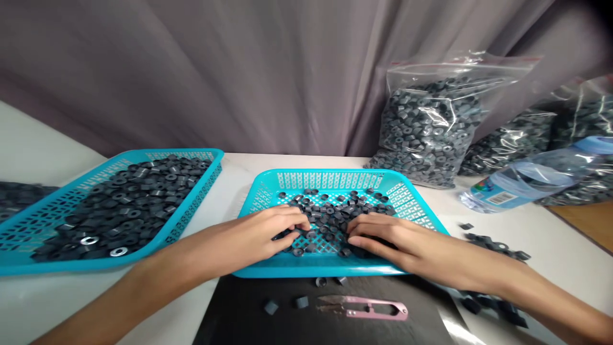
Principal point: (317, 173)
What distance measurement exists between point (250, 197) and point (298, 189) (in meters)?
0.104

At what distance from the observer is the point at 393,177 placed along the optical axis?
300 millimetres

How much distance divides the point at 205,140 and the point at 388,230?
48.3cm

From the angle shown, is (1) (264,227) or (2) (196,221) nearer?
(1) (264,227)

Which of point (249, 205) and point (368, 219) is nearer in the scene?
point (368, 219)

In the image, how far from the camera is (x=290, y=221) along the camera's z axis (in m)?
0.183

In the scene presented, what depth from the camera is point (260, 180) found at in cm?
27.1

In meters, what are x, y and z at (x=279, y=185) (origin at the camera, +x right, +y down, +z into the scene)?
(-0.078, 0.033, 0.315)

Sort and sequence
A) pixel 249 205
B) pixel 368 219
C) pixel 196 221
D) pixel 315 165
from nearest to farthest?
pixel 368 219, pixel 249 205, pixel 196 221, pixel 315 165

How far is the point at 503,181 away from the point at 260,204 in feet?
1.353

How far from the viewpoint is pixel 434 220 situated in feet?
0.717

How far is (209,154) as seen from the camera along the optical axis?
348 millimetres

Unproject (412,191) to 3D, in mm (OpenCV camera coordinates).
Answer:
(164, 43, 263)

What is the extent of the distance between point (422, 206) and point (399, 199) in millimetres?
48

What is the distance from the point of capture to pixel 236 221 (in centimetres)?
16.6

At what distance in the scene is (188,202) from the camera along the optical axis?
9.02 inches

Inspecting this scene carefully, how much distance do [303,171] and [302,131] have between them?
14.0 cm

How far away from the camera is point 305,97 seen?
0.946ft

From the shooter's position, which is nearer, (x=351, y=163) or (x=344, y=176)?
(x=344, y=176)

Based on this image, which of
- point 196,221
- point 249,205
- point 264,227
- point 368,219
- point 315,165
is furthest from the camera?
point 315,165

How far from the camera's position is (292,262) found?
0.647 ft

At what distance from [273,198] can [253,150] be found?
8.49 inches

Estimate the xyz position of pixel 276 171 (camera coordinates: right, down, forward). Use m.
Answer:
(-0.079, -0.005, 0.292)
